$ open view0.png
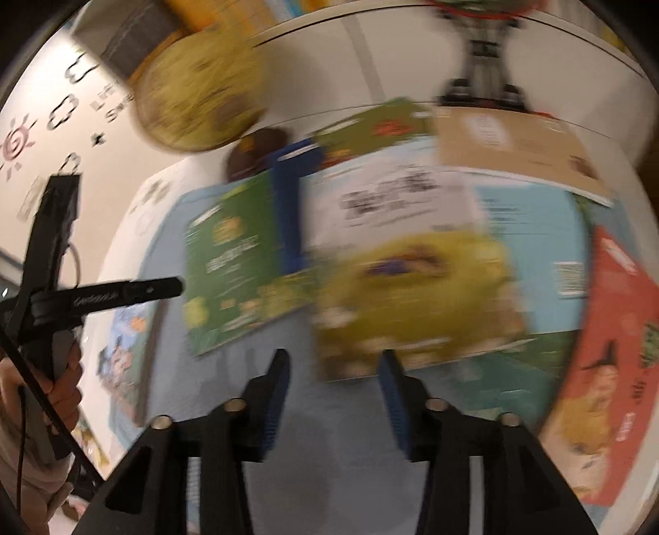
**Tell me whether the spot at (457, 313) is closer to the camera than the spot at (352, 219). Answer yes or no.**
Yes.

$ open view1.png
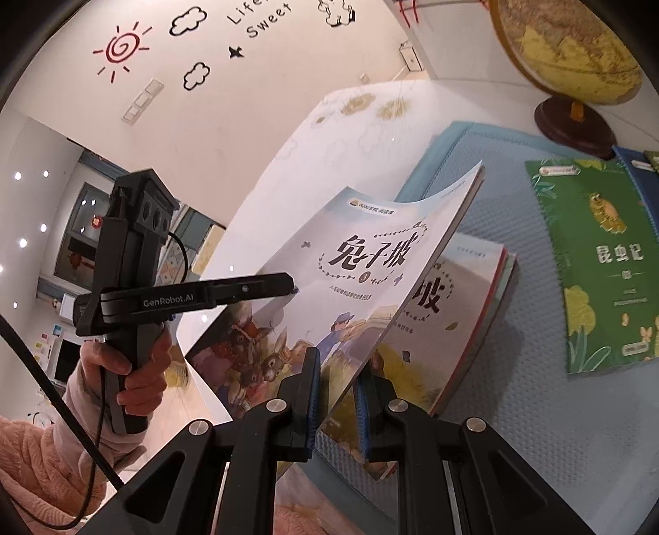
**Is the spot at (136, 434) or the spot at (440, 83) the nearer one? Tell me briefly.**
The spot at (136, 434).

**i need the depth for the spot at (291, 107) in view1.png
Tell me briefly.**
About 116.1 centimeters.

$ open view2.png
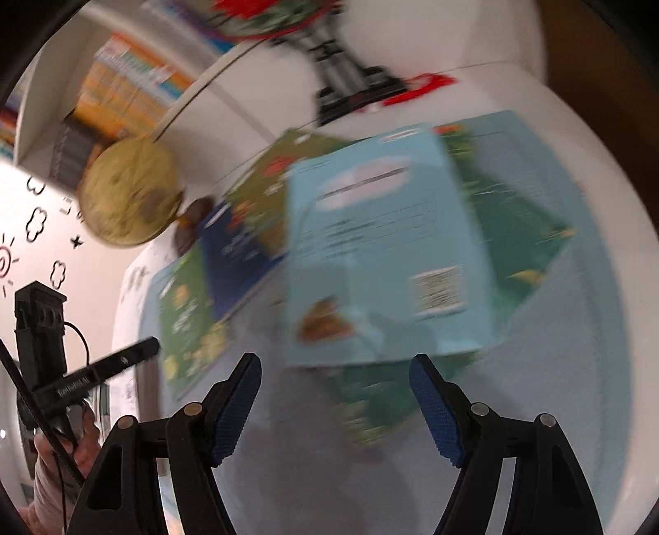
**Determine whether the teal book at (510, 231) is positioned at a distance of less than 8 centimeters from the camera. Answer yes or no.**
No.

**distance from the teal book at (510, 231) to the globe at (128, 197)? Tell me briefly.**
~45.7 centimeters

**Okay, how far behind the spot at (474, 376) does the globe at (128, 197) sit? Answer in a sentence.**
It's 11.7 centimeters deeper.

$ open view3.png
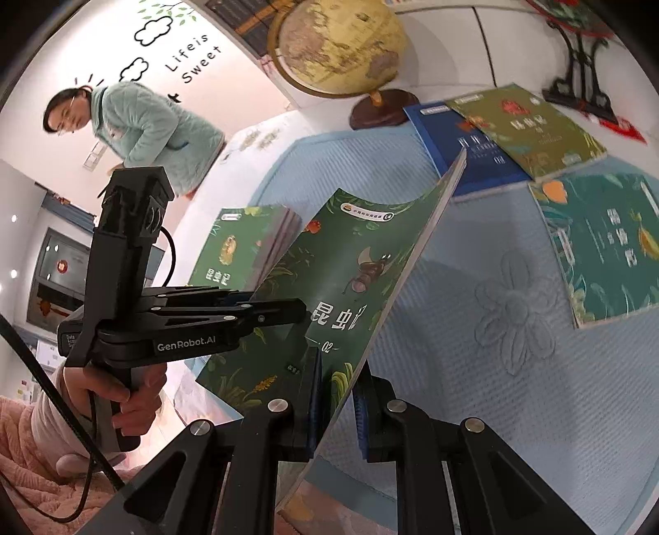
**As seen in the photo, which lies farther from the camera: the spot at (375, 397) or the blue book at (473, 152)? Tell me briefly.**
The blue book at (473, 152), I'd say.

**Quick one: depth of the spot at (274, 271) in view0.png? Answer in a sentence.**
The spot at (274, 271) in view0.png sits about 26.4 centimeters away.

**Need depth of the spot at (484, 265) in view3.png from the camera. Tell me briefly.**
Looks like 20.7 centimeters.

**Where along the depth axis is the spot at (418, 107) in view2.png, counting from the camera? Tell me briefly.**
Looks like 25.8 centimeters.

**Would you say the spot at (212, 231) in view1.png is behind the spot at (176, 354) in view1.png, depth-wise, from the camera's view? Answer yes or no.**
No.

